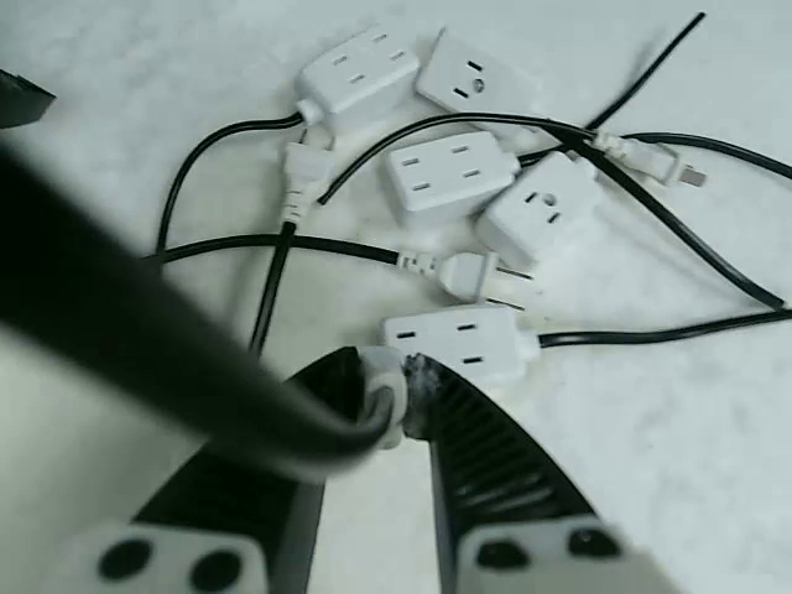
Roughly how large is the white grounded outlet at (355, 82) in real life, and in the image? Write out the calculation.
Physical span: about 5.7 cm
Opposite edges: (302, 113), (411, 51)
Span in the image = sqrt((411 - 302)^2 + (113 - 51)^2) = 125 px
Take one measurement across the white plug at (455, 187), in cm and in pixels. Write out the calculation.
Physical span: about 3.3 cm
Opposite edges: (443, 139), (463, 216)
Span in the image = sqrt((463 - 443)^2 + (216 - 139)^2) = 80 px
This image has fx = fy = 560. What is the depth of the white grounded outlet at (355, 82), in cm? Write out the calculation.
Depth = focal length * physical span / span in the image = 560 * 5.7 / 125 = 25.5 cm
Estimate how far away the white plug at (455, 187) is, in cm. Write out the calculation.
Depth = focal length * physical span / span in the image = 560 * 3.3 / 80 = 23.1 cm
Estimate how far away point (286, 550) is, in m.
0.081
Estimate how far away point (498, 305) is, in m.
0.227
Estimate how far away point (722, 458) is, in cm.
21.7
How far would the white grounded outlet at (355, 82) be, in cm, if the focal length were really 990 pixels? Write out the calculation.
Depth = focal length * physical span / span in the image = 990 * 5.7 / 125 = 45.1 cm
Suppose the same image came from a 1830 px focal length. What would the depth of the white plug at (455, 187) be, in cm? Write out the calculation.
Depth = focal length * physical span / span in the image = 1830 * 3.3 / 80 = 75.5 cm
